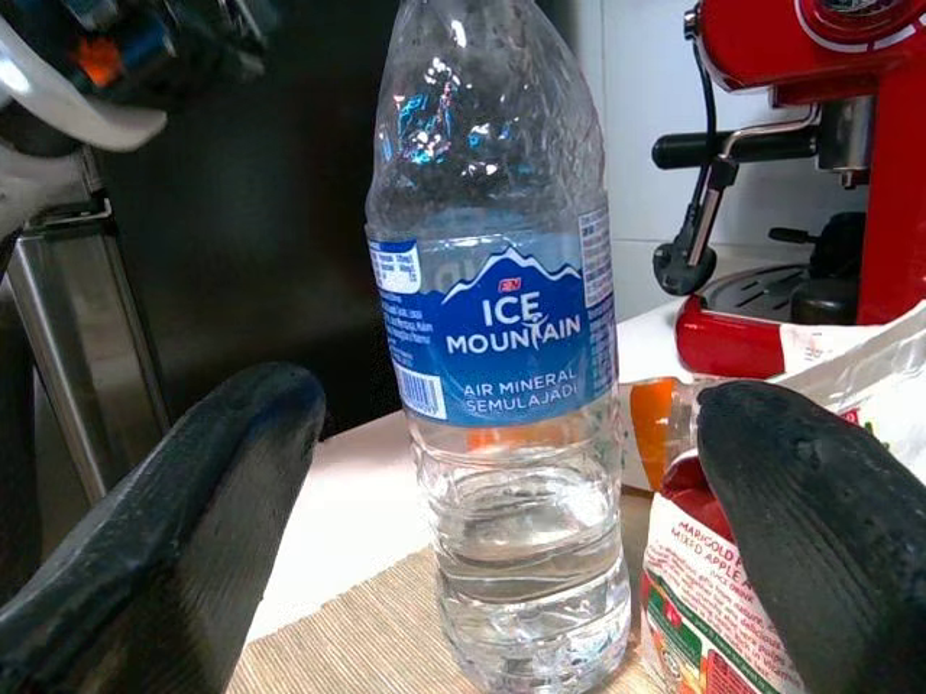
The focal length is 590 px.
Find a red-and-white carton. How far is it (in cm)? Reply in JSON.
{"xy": [722, 606], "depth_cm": 13.6}
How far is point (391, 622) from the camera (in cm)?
21.5
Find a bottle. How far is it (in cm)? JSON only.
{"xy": [505, 362], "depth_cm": 13.2}
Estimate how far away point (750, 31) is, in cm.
32.2
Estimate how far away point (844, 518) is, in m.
0.06
